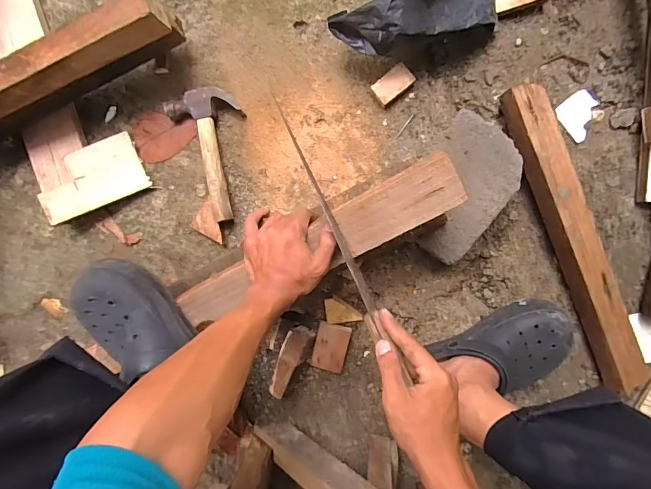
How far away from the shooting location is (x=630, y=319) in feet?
2.08

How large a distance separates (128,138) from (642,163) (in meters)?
0.82

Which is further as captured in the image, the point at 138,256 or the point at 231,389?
the point at 138,256

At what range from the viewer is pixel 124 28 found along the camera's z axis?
534mm

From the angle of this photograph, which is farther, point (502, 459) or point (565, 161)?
point (565, 161)

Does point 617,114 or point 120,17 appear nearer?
point 120,17

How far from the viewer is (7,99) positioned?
58.5 centimetres

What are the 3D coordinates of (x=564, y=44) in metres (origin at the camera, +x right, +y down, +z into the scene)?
(0.369, -0.308, 0.616)

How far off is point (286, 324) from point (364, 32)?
1.594 ft

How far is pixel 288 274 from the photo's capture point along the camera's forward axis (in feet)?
1.54

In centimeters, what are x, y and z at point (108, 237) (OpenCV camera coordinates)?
(-39.1, -1.3, 71.9)

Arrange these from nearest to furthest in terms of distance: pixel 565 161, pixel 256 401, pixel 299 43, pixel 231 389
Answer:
pixel 231 389
pixel 565 161
pixel 299 43
pixel 256 401

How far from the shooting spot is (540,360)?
1.972ft

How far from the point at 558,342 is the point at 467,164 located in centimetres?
29.8

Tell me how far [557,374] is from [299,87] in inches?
24.99

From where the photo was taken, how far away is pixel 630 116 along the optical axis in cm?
60.1

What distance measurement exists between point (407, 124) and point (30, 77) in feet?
1.82

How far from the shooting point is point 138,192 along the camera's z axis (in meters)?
0.70

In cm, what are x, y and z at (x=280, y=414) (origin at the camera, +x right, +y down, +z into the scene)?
(-8.4, 31.3, 73.5)

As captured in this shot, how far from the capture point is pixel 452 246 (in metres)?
0.58

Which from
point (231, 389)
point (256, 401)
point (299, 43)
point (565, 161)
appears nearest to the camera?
point (231, 389)

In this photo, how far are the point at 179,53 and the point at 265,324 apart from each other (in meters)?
0.51

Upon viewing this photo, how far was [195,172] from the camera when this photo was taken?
68.4 cm
